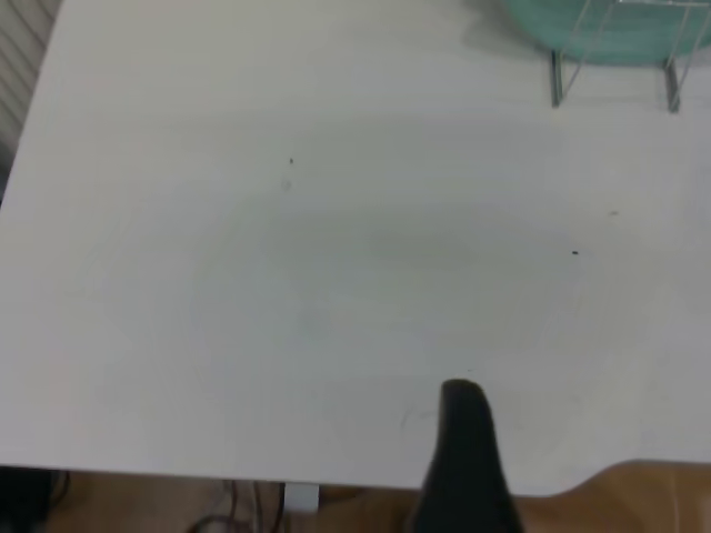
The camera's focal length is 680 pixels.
nearest pick (pixel x=350, y=51, pixel x=550, y=339):
Pixel x=550, y=339.
pixel x=531, y=300 depth estimate:
45.3 cm.
sensor-to-pixel x=173, y=303 distance:
46.9 cm.
